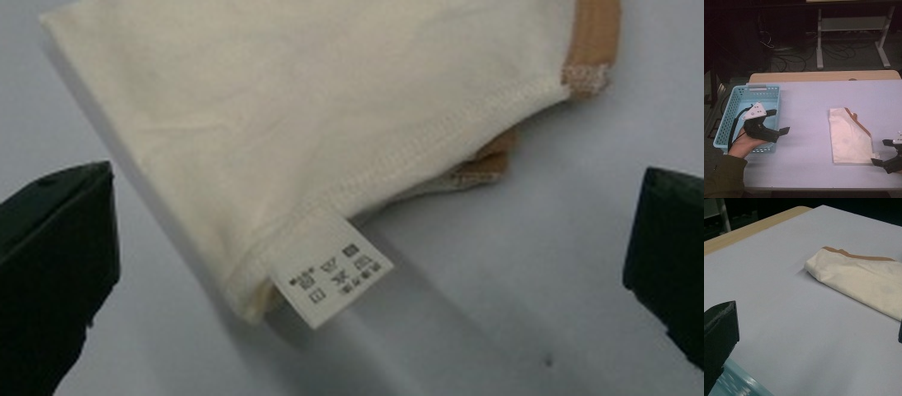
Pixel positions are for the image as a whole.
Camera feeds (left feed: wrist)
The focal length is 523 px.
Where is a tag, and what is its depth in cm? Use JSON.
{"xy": [328, 282], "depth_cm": 9.9}
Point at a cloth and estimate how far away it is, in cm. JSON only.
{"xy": [338, 56], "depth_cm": 15.7}
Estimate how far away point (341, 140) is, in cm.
13.4
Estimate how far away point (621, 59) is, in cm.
15.4
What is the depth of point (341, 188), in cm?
11.9
